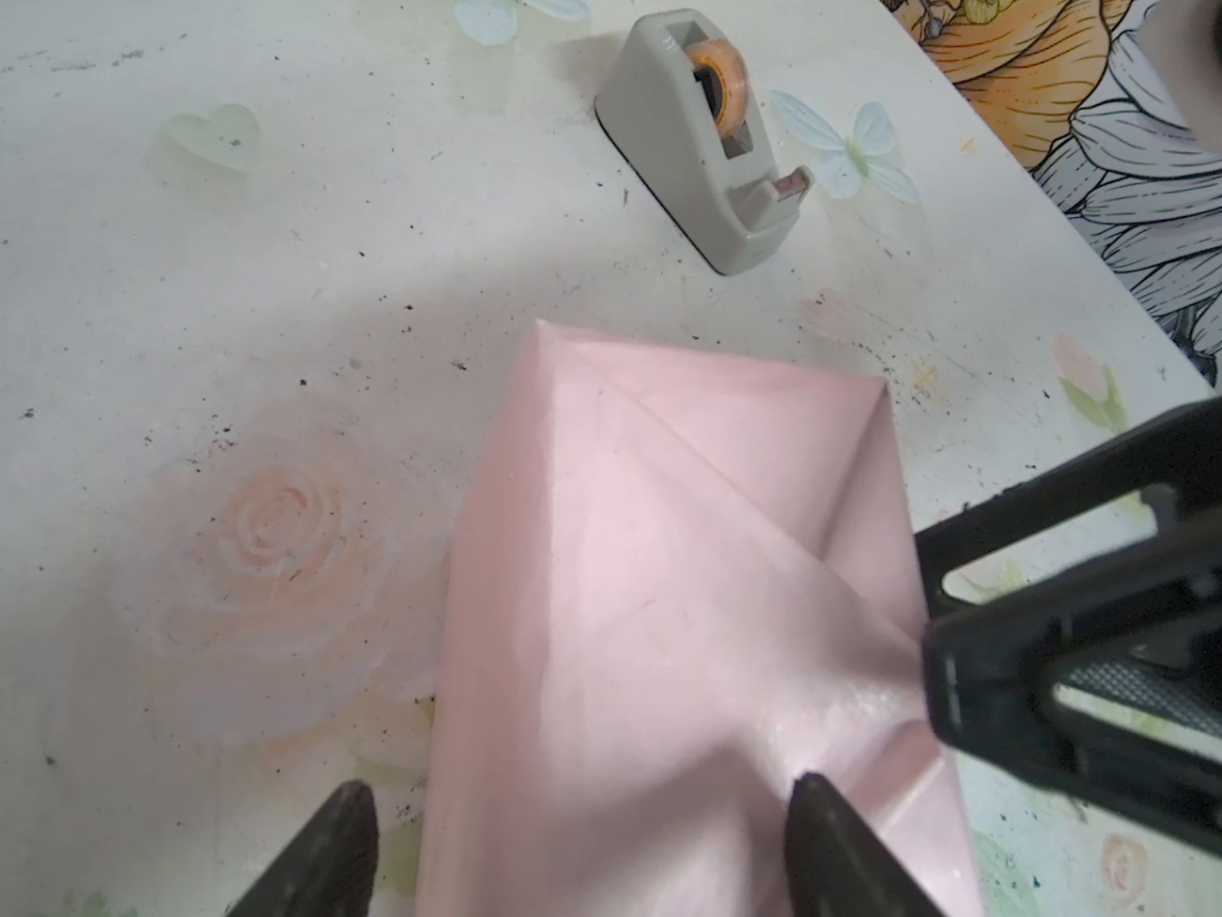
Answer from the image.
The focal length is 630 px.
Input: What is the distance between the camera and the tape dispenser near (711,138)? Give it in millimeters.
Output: 306 mm.
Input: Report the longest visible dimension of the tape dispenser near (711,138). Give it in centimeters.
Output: 11.9 cm.
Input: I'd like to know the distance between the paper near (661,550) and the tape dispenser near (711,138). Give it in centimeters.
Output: 25.9 cm.
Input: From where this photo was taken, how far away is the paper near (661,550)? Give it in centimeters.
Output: 10.7 cm.
